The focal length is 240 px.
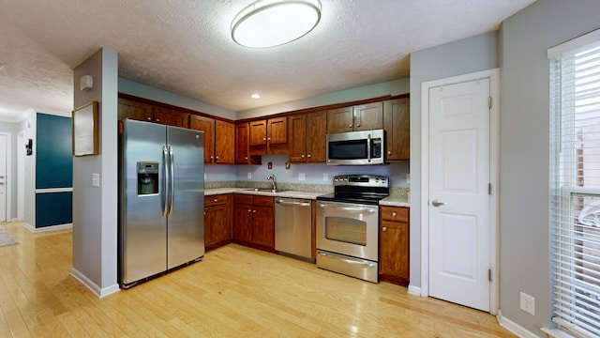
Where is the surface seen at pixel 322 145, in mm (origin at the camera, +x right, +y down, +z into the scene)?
(324, -338, 3508)

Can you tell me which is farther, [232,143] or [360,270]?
[232,143]

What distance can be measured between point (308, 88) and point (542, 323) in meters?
3.34

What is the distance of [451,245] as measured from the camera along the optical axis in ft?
7.39

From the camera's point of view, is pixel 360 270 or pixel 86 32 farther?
pixel 360 270

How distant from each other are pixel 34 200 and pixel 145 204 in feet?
13.3

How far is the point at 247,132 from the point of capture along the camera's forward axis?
4.31 meters

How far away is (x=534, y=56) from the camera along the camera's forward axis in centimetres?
173

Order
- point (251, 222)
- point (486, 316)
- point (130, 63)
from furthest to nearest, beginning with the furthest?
point (251, 222) → point (130, 63) → point (486, 316)

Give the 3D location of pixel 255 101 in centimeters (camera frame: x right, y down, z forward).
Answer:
(-78, -118, 418)

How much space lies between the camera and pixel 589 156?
1497 millimetres

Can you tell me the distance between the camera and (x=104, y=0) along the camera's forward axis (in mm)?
1679

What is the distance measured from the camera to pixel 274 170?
440 cm

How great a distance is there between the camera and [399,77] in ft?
10.2

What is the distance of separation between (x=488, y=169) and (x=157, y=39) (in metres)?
3.20

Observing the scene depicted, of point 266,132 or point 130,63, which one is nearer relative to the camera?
point 130,63

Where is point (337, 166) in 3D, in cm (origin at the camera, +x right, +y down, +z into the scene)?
(60, -4, 374)

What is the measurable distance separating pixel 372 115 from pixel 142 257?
10.5ft

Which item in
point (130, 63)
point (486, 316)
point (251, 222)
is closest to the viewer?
point (486, 316)

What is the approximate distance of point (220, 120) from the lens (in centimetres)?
418

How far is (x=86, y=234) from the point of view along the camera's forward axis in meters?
2.58

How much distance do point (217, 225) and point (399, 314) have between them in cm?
275

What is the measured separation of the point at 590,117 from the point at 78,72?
4585 mm
